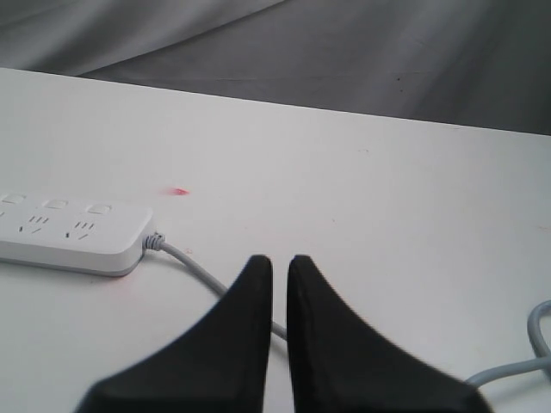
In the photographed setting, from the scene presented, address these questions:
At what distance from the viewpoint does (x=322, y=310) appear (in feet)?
0.28

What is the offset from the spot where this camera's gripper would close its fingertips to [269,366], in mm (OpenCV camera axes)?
(-5, 93, 185)

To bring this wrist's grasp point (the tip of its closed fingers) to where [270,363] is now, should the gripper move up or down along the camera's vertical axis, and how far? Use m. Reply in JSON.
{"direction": "down", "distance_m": 0.092}

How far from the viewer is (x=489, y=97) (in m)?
1.14

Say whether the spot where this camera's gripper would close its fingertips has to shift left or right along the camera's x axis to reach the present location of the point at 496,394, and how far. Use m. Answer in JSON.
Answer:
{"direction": "right", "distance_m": 0.152}

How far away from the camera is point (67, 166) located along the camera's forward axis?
0.51 meters

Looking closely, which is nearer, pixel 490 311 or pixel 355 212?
pixel 490 311

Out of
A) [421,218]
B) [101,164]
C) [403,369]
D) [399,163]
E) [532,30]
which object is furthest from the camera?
[532,30]

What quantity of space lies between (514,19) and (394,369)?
47.63 inches

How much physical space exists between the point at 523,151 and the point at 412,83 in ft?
2.03

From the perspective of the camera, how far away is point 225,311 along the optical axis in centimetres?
8.5

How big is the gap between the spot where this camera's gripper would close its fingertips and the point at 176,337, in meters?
0.22

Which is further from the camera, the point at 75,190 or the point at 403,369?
the point at 75,190

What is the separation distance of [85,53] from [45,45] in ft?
0.38

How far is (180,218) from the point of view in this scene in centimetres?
43.6

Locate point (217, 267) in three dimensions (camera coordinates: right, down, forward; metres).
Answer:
(-0.052, 0.070, 0.380)

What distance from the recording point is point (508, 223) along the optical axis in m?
0.46

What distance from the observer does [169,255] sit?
0.39 m

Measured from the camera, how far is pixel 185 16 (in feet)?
3.80

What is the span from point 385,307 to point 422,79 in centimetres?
94.5

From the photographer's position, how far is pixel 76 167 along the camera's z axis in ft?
1.66

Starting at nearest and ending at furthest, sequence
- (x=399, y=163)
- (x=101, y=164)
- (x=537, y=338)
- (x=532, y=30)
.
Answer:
(x=537, y=338)
(x=101, y=164)
(x=399, y=163)
(x=532, y=30)

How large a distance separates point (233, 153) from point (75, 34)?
93.1cm

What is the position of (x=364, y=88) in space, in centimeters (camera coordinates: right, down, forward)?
(25.2, -28.4, 119.8)

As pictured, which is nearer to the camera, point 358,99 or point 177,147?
point 177,147

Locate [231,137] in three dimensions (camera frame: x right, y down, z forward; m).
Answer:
(-0.061, -0.072, 0.592)

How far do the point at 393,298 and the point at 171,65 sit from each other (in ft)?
3.53
